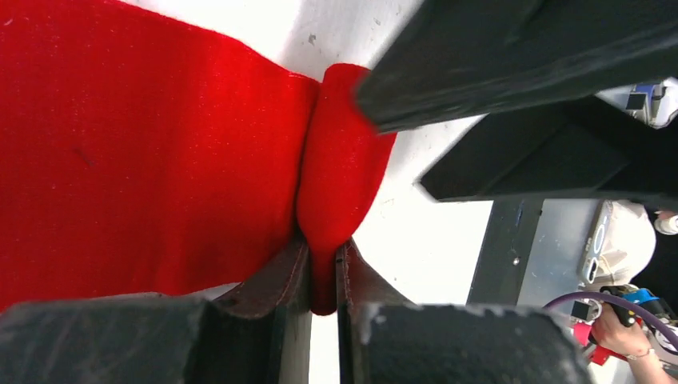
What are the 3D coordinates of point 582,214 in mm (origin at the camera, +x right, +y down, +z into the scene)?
(407, 29, 567)

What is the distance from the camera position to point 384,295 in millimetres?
79

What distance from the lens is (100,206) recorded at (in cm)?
9.6

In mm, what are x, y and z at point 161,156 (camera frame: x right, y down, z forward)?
(-53, -12, 104)

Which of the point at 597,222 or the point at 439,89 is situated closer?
the point at 439,89

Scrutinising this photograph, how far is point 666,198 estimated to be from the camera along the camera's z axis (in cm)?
11.9

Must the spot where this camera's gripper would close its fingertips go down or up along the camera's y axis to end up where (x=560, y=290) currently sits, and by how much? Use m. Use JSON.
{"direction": "down", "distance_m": 0.137}

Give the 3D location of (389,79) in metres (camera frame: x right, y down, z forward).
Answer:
(0.013, -0.029, 0.086)

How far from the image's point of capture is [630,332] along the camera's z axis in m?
0.714

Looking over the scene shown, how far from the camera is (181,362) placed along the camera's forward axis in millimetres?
31

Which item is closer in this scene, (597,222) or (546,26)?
(546,26)

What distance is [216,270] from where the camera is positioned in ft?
0.402

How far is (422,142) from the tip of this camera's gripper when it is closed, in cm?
9.1

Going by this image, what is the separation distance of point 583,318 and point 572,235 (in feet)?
0.816

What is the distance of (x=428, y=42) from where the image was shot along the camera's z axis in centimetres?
8.2

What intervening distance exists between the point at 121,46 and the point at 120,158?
3.0 centimetres

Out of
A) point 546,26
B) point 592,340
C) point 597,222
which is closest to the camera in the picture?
point 546,26

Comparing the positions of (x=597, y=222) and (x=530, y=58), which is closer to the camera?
(x=530, y=58)

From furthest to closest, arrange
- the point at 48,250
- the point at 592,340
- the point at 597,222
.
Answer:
the point at 592,340, the point at 597,222, the point at 48,250

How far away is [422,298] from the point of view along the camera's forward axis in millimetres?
240

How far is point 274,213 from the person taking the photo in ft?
0.420

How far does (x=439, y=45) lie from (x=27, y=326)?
0.282 ft

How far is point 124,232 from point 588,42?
12.3 centimetres

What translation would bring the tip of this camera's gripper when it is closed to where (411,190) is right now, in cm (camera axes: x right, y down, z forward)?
(4.9, -2.1, 5.6)

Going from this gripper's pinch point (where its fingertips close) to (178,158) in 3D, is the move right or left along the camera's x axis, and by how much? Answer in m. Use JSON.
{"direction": "left", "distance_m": 0.044}

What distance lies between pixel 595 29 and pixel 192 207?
0.375 feet

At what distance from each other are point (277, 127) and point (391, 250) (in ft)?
0.361
